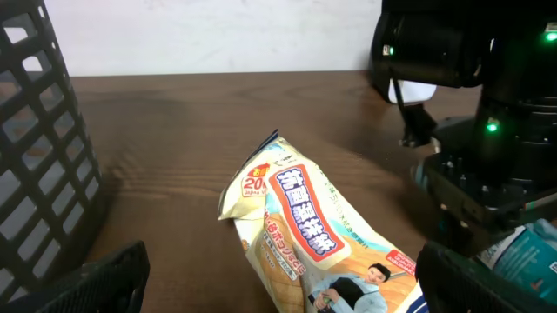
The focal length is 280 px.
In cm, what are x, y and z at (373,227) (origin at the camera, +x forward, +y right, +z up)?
(28.3, 9.4, -7.0)

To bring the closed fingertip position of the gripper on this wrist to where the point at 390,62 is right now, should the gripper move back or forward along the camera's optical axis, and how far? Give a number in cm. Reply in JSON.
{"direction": "forward", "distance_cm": 10.1}

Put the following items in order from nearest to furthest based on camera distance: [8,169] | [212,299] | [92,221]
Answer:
[8,169] → [212,299] → [92,221]

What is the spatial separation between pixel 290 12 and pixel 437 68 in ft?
1.35

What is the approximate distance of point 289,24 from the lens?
534 millimetres

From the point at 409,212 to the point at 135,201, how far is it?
293 mm

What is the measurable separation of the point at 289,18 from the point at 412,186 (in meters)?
0.38

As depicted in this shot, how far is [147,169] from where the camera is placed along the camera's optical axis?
0.34 meters

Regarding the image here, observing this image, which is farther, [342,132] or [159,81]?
[159,81]

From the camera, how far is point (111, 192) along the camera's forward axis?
0.31m

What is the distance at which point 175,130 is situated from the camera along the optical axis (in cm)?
41.0

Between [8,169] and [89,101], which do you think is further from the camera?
[89,101]

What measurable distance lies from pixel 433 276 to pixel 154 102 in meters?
0.49

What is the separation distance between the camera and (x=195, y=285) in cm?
23.2

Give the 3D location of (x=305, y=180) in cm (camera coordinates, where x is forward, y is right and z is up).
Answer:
(25.5, 2.2, -2.1)

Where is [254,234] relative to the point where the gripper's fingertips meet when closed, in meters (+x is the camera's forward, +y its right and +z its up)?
(0.171, -0.023, -0.039)

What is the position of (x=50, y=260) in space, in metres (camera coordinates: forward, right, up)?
(0.194, -0.160, -0.072)

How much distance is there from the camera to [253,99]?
0.49 metres

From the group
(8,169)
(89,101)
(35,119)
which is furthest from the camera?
(89,101)

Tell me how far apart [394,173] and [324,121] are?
0.449 ft

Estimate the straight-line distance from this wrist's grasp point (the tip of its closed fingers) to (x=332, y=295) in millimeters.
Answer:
122

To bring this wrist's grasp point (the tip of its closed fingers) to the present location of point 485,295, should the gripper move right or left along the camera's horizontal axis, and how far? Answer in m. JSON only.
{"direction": "right", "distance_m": 0.049}

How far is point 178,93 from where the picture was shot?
0.50 metres

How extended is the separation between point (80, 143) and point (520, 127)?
30.6cm

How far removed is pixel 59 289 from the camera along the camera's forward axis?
61 mm

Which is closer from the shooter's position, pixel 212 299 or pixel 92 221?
pixel 212 299

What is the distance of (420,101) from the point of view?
1.568ft
